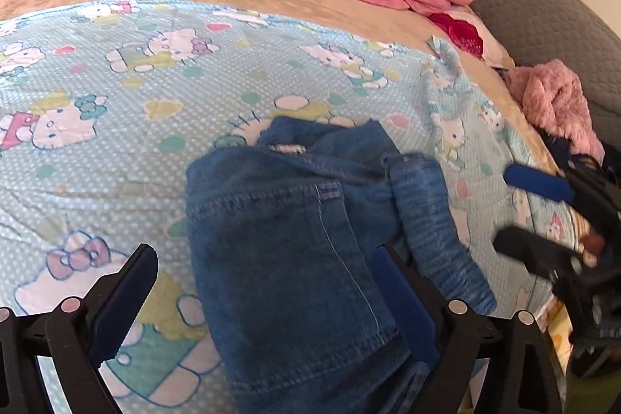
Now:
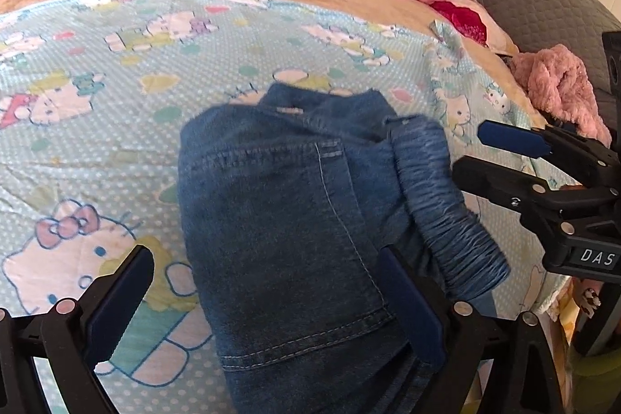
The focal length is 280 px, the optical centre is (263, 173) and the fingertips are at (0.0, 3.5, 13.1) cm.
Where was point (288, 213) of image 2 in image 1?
[290, 252]
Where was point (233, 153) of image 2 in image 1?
[238, 197]
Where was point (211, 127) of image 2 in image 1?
[218, 169]
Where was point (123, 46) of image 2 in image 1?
[124, 65]
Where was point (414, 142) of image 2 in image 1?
[412, 180]
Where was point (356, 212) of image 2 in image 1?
[354, 248]
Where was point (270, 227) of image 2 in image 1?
[273, 267]
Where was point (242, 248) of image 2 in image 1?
[248, 287]
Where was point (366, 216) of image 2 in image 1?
[364, 252]
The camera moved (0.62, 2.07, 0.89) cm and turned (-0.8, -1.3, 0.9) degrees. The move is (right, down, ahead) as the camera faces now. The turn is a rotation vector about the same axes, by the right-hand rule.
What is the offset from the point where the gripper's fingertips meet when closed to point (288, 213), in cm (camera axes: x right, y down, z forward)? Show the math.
Match in image 1: (290, 252)
Lens distortion: too large to triangulate
Depth by eye ≈ 12.8 cm
Right of the camera = (x - centre x) · depth / focal length = (288 - 263) · 12.8 / 280 = 1.1 cm
Down from the camera = (y - centre y) · depth / focal length = (213 - 173) · 12.8 / 280 = 1.8 cm
Offset = (right, down, depth) - fingertips = (1.1, 1.8, 12.8) - (0.0, 3.5, 13.1) = (1.1, -1.7, -0.3) cm
Between the fingers? maybe
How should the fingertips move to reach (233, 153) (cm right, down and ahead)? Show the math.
Match in image 1: (238, 197)
Lens distortion: small
With the camera's turn undone = (238, 197) rotated by (0.8, 1.3, -0.9) degrees = (245, 193)
Disparity in y = 193 - 153 = 40 px
Pixels from centre = 193 - 173 = 20 px
Depth = (focal length · move down - pixels from centre · move ahead) / disparity = (280 · 2.07 - 20 · 0.89) / 40 = (579.6 - 17.8) / 40 = 561.8 / 40 = 14.0 cm
Right of the camera = (x - centre x) · depth / focal length = (233 - 263) · 14.0 / 280 = -1.5 cm
Down from the camera = (y - centre y) · depth / focal length = (153 - 173) · 14.0 / 280 = -1.0 cm
Offset = (right, down, depth) - fingertips = (-1.5, -1.0, 14.0) - (0.0, 3.5, 13.1) = (-1.5, -4.5, 0.9) cm
Between the fingers? no
